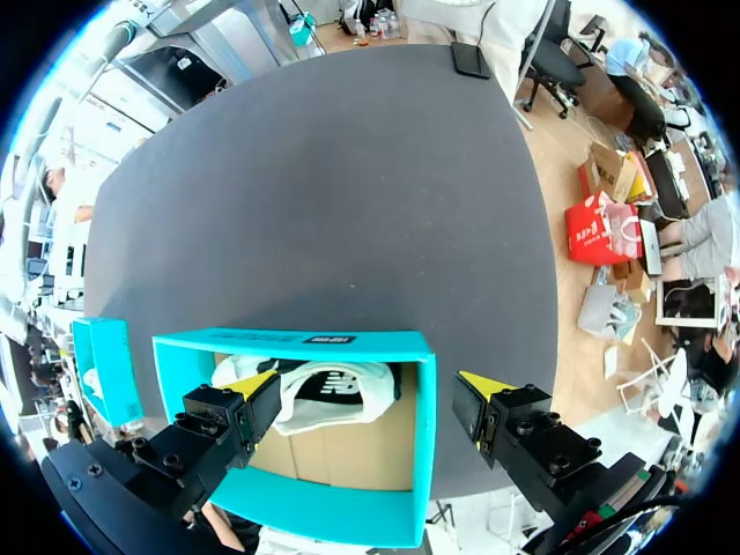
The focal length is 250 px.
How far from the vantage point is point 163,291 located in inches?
16.12

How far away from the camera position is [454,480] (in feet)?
0.99

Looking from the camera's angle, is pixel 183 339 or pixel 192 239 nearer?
pixel 183 339

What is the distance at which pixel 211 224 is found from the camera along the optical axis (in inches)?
15.64

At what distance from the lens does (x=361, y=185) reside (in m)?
0.36

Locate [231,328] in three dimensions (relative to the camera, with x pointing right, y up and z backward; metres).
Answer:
(-0.234, -0.079, -0.370)

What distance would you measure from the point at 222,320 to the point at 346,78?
21.47 inches

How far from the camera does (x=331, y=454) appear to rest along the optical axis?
330mm

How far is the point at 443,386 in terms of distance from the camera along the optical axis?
1.059 ft

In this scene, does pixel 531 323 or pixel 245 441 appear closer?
pixel 245 441

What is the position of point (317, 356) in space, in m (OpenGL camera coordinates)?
(-0.045, -0.066, -0.209)

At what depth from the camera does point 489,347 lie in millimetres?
317

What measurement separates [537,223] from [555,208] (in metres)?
1.06

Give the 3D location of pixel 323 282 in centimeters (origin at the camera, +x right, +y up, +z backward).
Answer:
(-6.6, 0.0, -35.7)

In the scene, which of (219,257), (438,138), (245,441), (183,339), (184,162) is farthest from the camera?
(184,162)

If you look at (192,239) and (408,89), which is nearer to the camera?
(408,89)

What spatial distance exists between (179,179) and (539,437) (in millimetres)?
705

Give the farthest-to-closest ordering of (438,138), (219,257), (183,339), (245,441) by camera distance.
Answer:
(219,257) > (438,138) > (183,339) > (245,441)

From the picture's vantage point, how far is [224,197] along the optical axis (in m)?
0.40

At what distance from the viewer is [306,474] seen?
33.2cm

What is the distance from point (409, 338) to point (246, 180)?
39.4 centimetres

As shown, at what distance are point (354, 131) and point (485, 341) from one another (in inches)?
15.86

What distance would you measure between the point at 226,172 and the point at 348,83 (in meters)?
0.31
